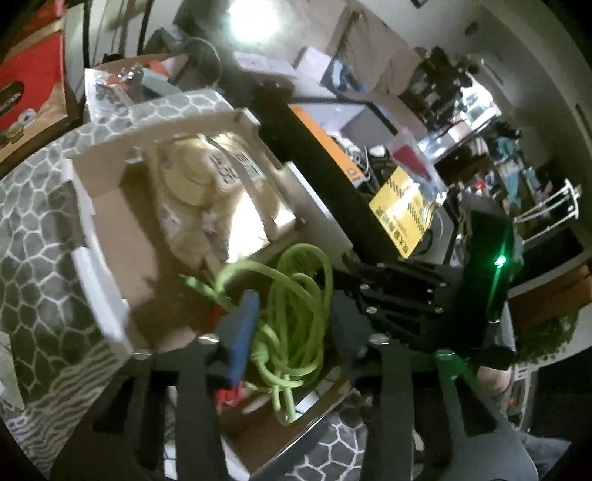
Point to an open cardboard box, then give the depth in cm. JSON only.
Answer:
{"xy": [155, 237], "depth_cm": 16.8}

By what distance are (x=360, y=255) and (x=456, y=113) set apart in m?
3.13

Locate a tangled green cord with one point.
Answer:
[292,307]

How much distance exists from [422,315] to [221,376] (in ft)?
0.44

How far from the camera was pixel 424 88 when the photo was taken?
67.99 inches

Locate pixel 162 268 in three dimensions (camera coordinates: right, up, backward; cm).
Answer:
(-10.6, -2.4, -16.3)

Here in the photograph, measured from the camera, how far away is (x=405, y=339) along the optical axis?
0.12 meters

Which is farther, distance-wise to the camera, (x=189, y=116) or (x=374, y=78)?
(x=374, y=78)

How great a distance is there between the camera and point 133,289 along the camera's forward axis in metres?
0.14

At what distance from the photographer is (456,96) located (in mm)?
1869

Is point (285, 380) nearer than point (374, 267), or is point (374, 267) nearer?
point (285, 380)

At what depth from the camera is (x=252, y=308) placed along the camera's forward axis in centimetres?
10.6

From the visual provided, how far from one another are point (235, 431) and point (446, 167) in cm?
240.0

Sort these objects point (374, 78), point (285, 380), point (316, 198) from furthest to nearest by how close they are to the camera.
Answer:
point (374, 78) → point (316, 198) → point (285, 380)

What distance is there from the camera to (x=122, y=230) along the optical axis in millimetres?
154

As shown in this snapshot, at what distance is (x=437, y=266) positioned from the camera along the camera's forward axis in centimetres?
19.1

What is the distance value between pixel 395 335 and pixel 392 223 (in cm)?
23.9

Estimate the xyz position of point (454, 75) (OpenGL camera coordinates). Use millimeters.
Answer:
(1918, 1955, -1685)

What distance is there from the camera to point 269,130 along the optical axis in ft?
0.94
